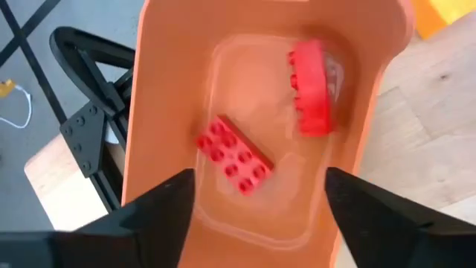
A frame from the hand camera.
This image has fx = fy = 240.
Q1. A person stands opposite the camera, facing it. Is 'reach left from the yellow block located at (436, 12)' the right advice for getting the red block located at (228, 149)?
A1. no

Q2. In the camera image, does the yellow block located at (436, 12) fail to be on the gripper's left?
A2. yes

Q3. If this picture were rotated 90 degrees clockwise, which of the yellow block located at (436, 12) or the red block located at (228, 149) would be further left?
A3. the red block

